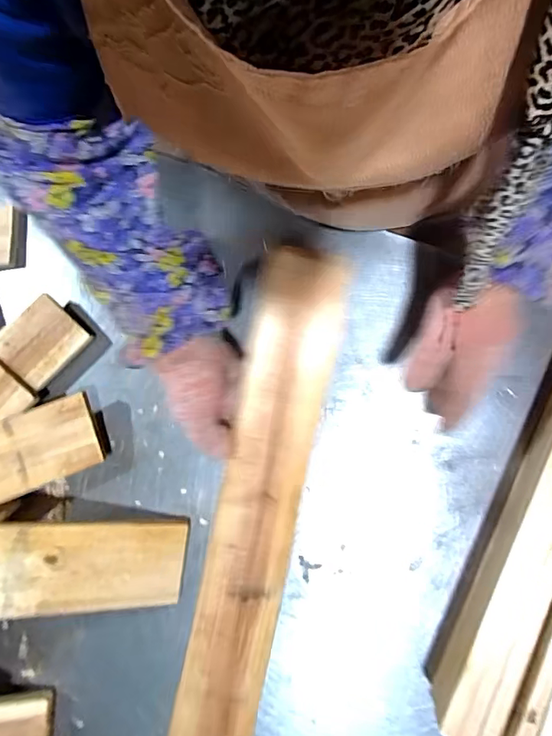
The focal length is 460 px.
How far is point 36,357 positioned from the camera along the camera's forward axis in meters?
0.569

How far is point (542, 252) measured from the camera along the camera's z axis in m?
0.333

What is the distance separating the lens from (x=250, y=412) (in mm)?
455

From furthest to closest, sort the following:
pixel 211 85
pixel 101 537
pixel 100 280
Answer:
pixel 101 537, pixel 100 280, pixel 211 85

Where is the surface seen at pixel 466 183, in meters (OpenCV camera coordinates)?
(0.207, -0.202, 0.460)

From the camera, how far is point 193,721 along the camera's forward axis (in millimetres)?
500

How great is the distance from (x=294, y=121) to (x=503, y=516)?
17.86 inches

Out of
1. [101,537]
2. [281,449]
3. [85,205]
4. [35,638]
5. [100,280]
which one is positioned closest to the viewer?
[85,205]

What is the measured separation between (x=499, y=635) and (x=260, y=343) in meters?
0.327

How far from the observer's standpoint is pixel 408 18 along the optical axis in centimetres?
16.8

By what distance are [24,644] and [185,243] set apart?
45.6cm

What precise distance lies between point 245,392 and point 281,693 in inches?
12.22

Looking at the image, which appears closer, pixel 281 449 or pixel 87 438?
pixel 281 449

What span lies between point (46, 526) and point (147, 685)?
0.195 metres

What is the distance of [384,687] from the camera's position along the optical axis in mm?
508

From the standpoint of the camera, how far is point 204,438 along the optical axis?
1.432 ft

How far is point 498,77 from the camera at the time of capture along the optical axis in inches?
7.53

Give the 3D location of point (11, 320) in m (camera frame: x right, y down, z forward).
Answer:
(-0.318, -0.064, 0.596)

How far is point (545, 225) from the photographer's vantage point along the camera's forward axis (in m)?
0.324

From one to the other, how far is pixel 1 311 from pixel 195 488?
32.0 cm

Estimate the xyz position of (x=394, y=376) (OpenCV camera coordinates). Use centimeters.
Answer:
(14.0, 0.6, 53.5)

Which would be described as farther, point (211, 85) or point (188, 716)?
point (188, 716)

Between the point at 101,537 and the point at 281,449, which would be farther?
the point at 101,537
